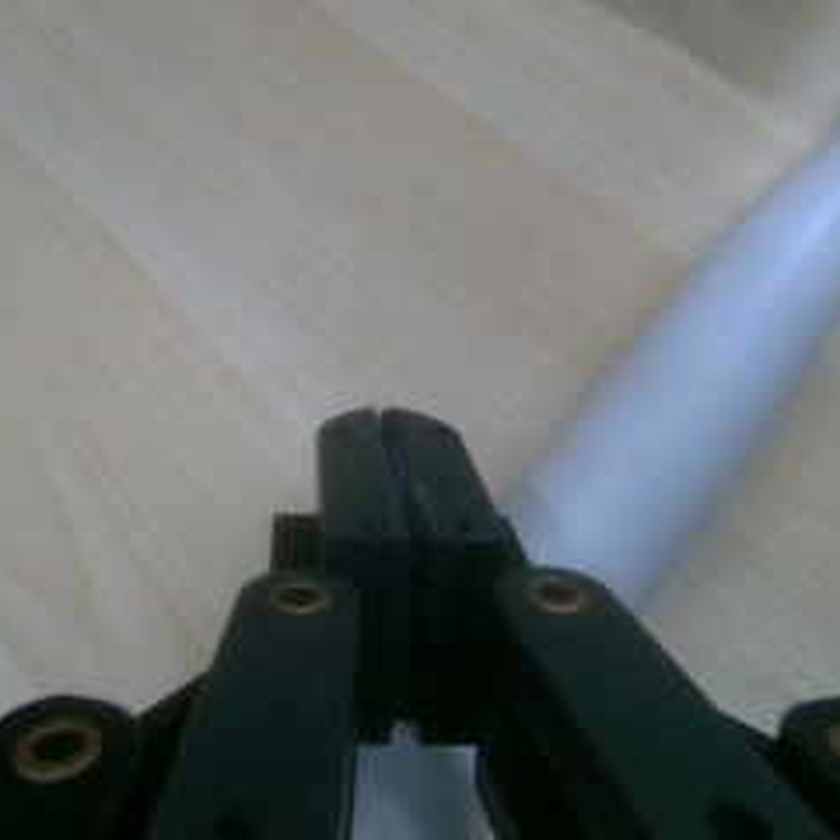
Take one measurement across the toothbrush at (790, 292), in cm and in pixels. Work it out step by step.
Actual size ≈ 2.5 cm
Edges: (719, 242), (831, 321)
Size in the image = √((831 - 719)² + (321 - 242)²) = 137 px
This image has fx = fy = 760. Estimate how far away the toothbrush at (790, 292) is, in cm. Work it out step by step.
Depth = focal length · actual size / size in the image = 760 · 2.5 / 137 = 13.9 cm
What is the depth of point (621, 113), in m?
0.171
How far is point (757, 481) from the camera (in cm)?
13.2
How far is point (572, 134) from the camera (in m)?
0.169
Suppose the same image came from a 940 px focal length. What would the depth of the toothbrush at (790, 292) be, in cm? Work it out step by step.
Depth = focal length · actual size / size in the image = 940 · 2.5 / 137 = 17.2 cm
